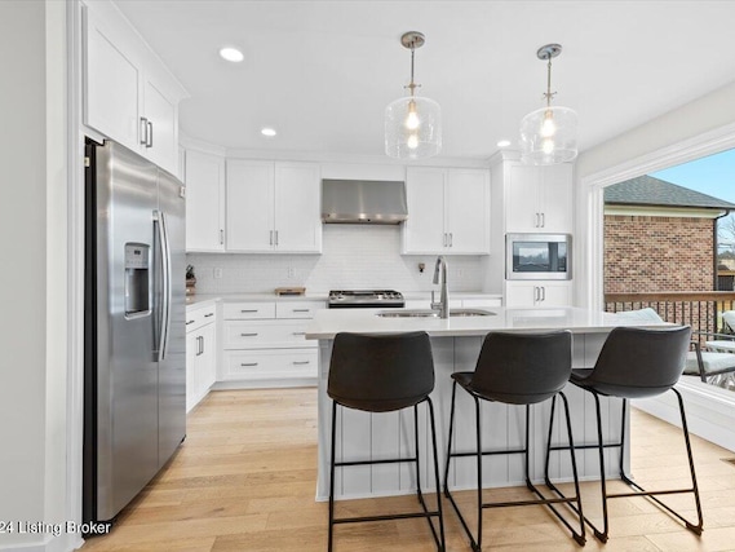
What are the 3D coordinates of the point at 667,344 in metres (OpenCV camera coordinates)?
(1.35, 0.31, 1.65)

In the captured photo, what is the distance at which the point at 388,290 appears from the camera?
176 inches

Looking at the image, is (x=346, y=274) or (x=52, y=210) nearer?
(x=52, y=210)

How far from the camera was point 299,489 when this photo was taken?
2101 mm

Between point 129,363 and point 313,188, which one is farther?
point 313,188

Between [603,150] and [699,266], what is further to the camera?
[699,266]

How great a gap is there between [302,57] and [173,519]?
263 cm

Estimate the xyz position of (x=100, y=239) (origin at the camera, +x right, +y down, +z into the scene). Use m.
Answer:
(-1.19, -0.16, 1.71)

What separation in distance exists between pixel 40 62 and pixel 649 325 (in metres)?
3.04

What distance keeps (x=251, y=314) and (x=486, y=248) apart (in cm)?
273

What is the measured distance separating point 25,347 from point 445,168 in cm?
390

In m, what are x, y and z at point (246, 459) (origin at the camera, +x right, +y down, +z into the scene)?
(-0.78, 1.19, 2.45)

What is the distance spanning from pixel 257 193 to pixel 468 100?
2.39m

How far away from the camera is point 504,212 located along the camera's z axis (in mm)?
4045

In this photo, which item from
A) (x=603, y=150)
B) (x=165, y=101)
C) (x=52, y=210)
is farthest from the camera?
(x=603, y=150)

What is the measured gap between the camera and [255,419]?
310 cm

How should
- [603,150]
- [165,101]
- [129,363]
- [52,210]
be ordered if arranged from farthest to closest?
1. [603,150]
2. [165,101]
3. [129,363]
4. [52,210]

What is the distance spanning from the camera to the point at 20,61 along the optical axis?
5.08 feet

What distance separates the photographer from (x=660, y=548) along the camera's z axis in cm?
159

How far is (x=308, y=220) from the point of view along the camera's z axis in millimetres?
4194

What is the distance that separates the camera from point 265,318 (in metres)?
3.85

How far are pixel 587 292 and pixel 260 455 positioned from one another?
349cm

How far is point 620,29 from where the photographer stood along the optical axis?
1.96 meters
